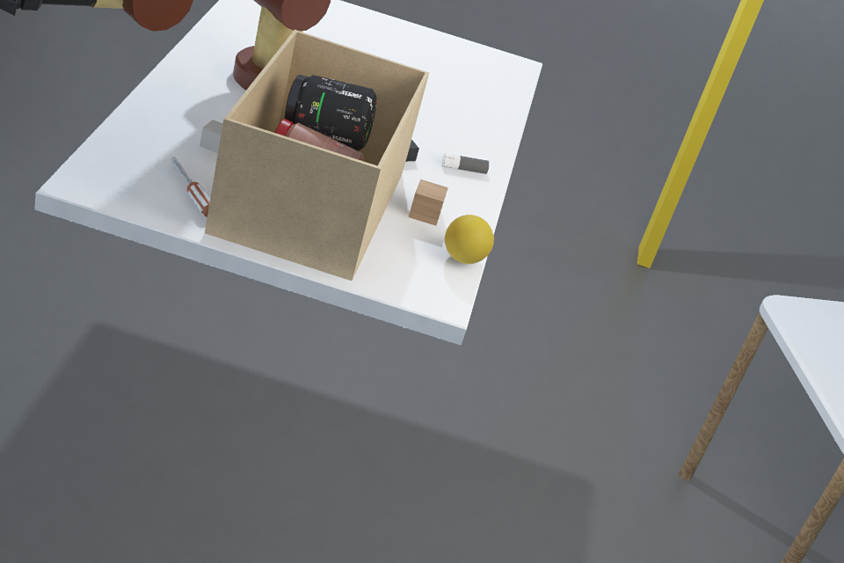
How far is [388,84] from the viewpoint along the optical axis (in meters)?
1.753

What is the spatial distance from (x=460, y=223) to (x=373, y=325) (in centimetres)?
110.2

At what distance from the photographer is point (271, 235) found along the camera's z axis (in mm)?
1572

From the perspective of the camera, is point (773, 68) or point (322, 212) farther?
point (773, 68)

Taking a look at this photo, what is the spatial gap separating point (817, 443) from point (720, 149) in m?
1.352

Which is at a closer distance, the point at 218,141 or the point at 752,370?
the point at 218,141

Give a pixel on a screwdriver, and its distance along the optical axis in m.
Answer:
[193, 188], 1.634 m

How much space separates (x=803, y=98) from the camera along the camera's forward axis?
4.370m

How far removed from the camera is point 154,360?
8.068 ft

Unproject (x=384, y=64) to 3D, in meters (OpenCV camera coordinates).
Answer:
(-0.052, -0.304, 1.738)

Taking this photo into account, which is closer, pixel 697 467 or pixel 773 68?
pixel 697 467

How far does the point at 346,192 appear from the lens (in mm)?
1515

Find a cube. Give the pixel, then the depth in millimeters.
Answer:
(211, 135), 1744 millimeters

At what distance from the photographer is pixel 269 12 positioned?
1.868 m

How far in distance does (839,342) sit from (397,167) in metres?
0.988

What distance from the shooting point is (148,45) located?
138.55 inches

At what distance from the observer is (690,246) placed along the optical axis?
333.6 centimetres

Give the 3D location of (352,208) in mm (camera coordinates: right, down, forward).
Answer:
(-86, -90, 1526)

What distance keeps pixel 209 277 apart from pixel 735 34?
4.292 feet
